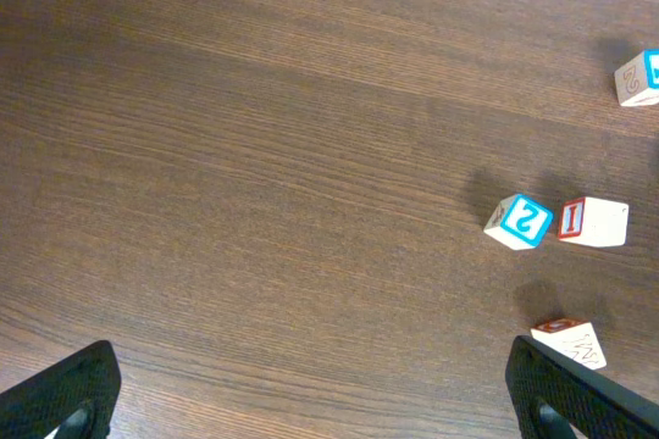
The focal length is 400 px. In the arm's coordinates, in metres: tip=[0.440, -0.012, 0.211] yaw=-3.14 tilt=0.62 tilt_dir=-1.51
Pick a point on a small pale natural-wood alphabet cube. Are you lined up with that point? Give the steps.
Small pale natural-wood alphabet cube: pixel (565, 334)
Where the gripper would land if it went straight down: (324, 309)
Gap right in the picture ≈ 0.168 m
Gap up in the picture ≈ -0.014 m
Picture right, in the arm's axes = (cos(yaw), sin(yaw)) = (cos(-3.14), sin(-3.14)) = (-1.000, -0.002)
Picture up, in the arm's axes = (-sin(yaw), cos(yaw)) = (0.002, -1.000)
Move = gap right * picture right + gap up * picture up = 0.168 * (-1.000, -0.002) + (-0.014) * (0.002, -1.000) = (-0.168, 0.014) m
New position = tip + move = (0.440, -0.012) + (-0.168, 0.014) = (0.272, 0.002) m
Length of the move = sqrt((-0.168)^2 + 0.014^2) = 0.169 m
Lined up (within 0.02 m)? 0.169 >= 0.02, so no
